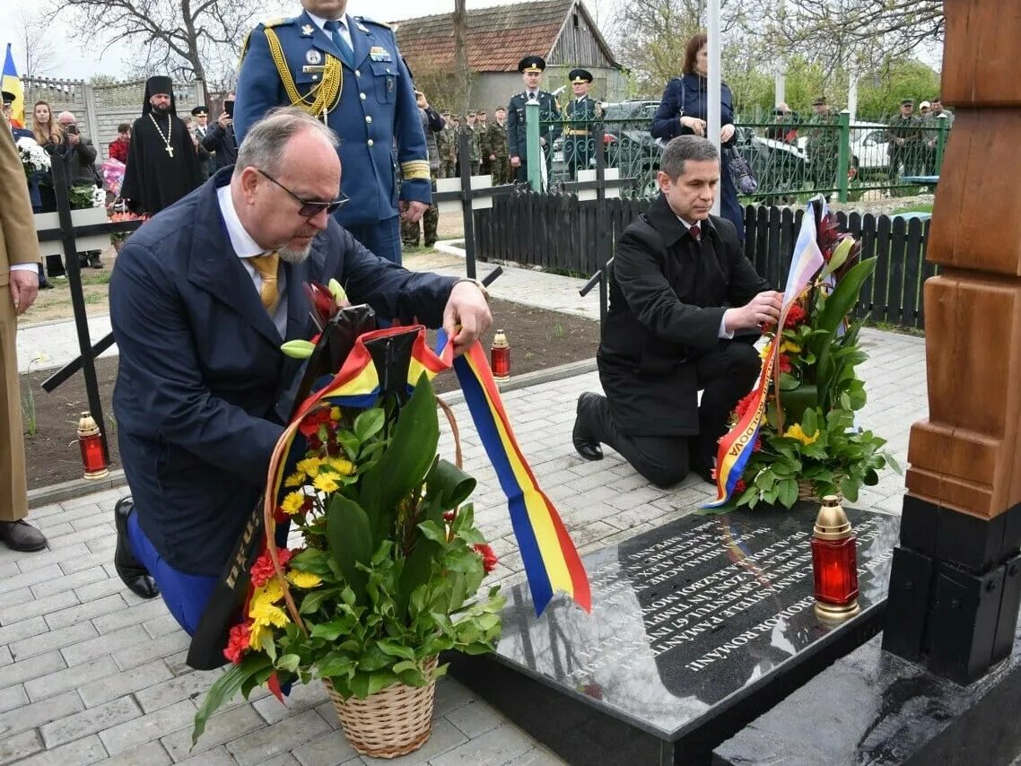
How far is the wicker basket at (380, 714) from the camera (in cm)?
258.6
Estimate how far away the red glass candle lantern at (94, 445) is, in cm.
478.1
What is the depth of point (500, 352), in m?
6.367
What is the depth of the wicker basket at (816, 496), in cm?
393.8
